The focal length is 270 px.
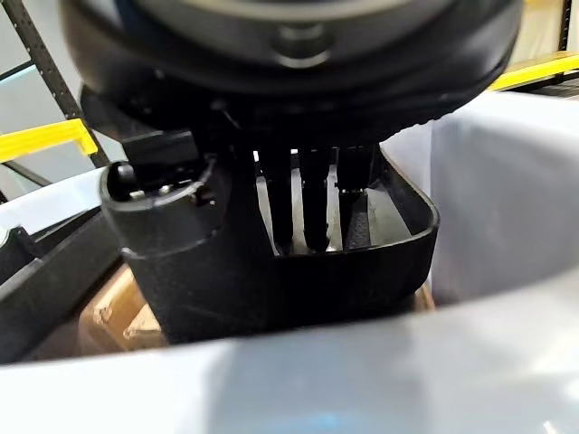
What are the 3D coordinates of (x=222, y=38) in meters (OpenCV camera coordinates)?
(-0.012, -0.035, 0.051)

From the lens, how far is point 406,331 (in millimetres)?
70

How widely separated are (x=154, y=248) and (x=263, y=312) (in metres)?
0.037

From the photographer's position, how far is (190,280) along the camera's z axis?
0.067 metres

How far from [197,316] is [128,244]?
0.086 ft

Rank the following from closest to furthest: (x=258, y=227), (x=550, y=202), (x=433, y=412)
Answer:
(x=433, y=412)
(x=258, y=227)
(x=550, y=202)

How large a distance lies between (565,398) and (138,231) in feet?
0.338

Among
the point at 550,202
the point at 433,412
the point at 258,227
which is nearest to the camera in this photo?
the point at 433,412

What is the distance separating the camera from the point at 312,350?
0.213ft

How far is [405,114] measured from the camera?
0.065m

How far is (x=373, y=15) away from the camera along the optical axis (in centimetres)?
4.9

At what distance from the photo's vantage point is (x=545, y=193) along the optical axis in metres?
0.123

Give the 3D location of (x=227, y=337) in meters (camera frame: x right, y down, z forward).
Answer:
(-0.018, 0.033, 0.080)

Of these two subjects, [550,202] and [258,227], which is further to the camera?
[550,202]

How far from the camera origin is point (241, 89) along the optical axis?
0.057 metres

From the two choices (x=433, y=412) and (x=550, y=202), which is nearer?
(x=433, y=412)

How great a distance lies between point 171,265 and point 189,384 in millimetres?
27

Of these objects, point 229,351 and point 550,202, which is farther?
point 550,202

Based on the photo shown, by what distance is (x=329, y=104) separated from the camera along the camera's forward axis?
0.200 ft

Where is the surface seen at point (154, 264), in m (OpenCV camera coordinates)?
(-0.031, 0.009, 0.064)

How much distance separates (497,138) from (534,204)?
41 millimetres

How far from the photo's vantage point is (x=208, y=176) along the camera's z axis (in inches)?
2.47
